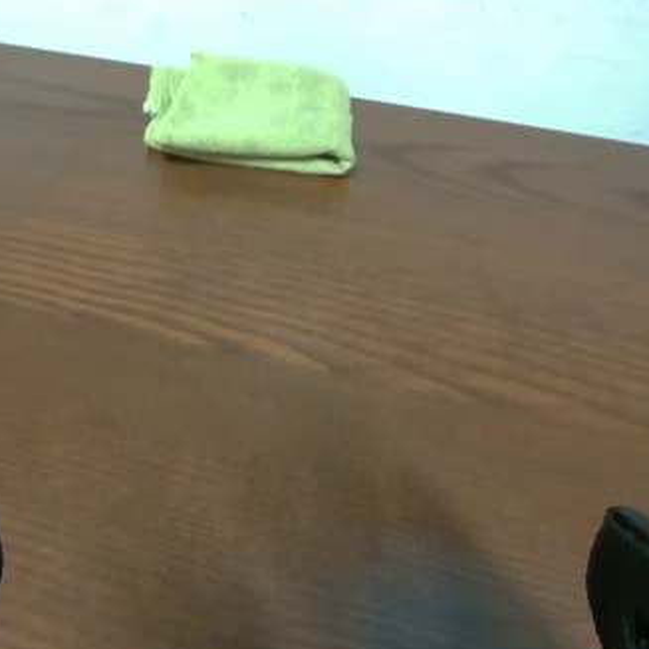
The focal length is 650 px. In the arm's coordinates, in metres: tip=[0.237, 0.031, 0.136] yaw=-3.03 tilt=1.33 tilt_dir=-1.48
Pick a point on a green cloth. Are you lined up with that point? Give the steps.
Green cloth: pixel (249, 114)
Going straight down, the gripper lands: below the image
Error right in the image ≈ -0.022 m
Error up in the image ≈ 0.405 m
Image right, in the arm's axes = (cos(yaw), sin(yaw)) = (cos(-3.03), sin(-3.03)) = (-0.994, -0.111)
Image up, in the arm's axes = (-sin(yaw), cos(yaw)) = (0.111, -0.994)
Move = error right × image right + error up × image up = -0.022 × (-0.994, -0.111) + 0.405 × (0.111, -0.994) = (0.067, -0.400) m
Target = tip + move = (0.237, 0.031) + (0.067, -0.400) = (0.304, -0.369) m
Distance to move = √(0.067² + (-0.400)²) = 0.406 m
Lined up (within 0.02 m)? 0.406 ≥ 0.02, so no
